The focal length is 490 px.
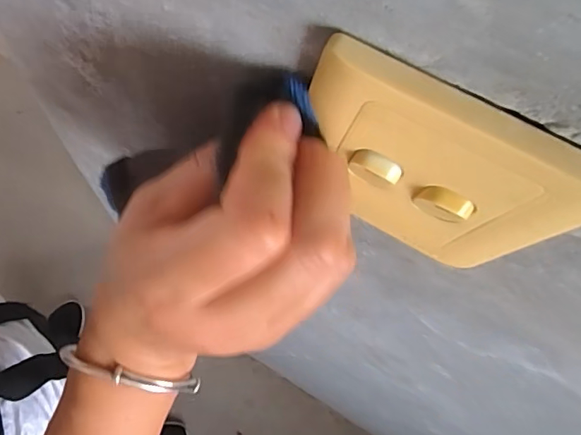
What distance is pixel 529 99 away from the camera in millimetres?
127

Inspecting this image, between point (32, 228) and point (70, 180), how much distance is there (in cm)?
18.0

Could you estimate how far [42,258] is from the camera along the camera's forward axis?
4.332 feet

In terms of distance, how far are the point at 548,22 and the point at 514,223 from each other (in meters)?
0.07

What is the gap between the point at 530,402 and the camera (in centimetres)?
35.1

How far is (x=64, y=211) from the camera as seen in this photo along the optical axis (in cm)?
137.7

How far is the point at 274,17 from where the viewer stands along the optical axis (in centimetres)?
14.1

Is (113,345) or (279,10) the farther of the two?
(113,345)

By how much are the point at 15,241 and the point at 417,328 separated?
4.398 feet

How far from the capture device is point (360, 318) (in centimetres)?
39.1

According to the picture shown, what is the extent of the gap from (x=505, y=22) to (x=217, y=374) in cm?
136.6

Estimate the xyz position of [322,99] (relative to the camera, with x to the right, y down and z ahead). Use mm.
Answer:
(9, -37, 153)

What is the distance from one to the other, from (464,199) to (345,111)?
47mm

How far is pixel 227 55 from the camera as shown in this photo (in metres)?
0.17

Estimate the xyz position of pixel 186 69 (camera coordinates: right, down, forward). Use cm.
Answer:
(-4.2, -6.0, 19.2)

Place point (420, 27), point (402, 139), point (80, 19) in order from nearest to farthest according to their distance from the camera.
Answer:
1. point (420, 27)
2. point (402, 139)
3. point (80, 19)

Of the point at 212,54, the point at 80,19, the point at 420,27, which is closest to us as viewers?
the point at 420,27

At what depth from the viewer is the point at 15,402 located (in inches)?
15.50

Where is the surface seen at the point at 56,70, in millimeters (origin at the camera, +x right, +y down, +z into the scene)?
(-139, -87, 272)

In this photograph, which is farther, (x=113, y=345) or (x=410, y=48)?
(x=113, y=345)

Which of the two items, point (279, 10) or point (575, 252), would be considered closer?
point (279, 10)

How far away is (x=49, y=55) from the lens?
0.26m

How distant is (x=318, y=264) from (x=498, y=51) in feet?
0.23
